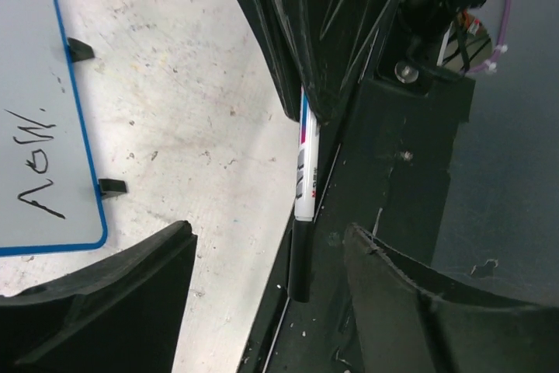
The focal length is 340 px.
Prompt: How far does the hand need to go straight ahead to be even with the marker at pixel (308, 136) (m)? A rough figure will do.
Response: Approx. 0.04 m

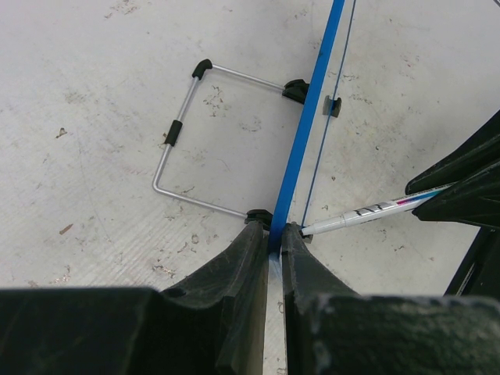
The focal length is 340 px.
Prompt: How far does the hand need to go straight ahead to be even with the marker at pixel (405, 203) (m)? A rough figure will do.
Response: Approx. 0.06 m

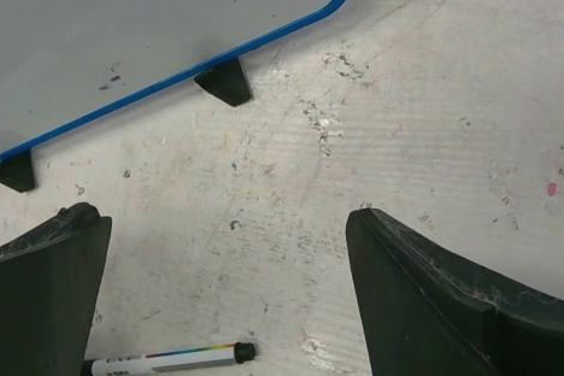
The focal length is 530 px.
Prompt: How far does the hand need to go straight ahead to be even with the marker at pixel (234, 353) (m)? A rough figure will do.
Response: Approx. 0.01 m

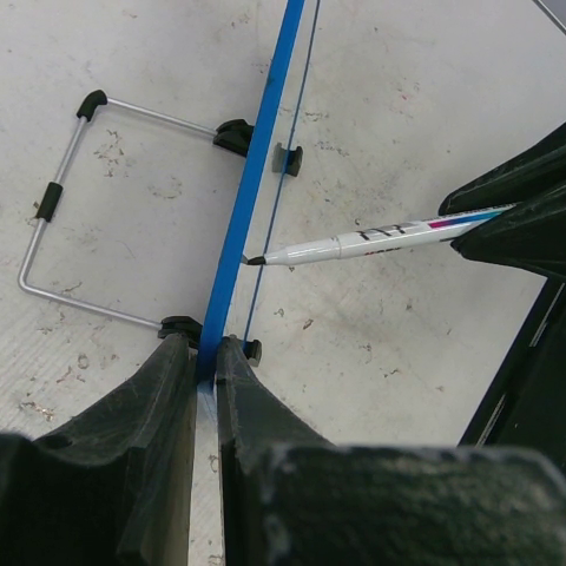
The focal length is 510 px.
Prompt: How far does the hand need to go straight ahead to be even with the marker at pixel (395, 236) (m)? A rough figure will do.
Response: Approx. 0.06 m

